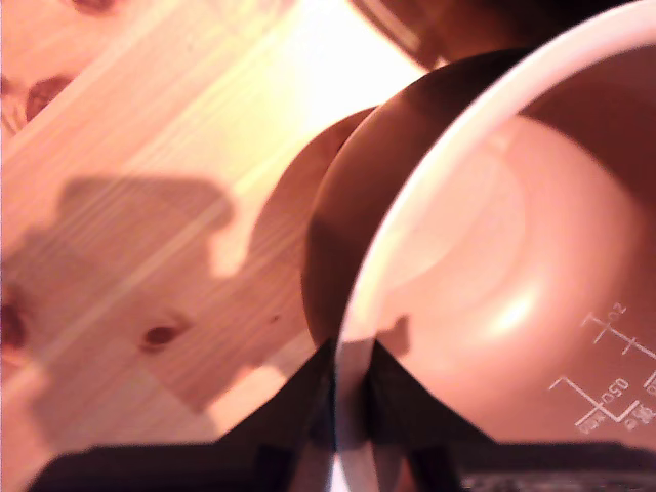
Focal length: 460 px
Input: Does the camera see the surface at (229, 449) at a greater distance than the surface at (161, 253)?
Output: no
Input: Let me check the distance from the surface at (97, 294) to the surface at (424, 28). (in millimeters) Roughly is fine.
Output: 239 mm
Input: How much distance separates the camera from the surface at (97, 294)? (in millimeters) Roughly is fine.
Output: 273 mm
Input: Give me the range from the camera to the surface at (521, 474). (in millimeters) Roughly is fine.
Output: 53 mm
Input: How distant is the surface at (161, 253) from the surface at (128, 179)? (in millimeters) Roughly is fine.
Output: 45 mm
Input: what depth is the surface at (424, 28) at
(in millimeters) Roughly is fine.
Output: 252 mm
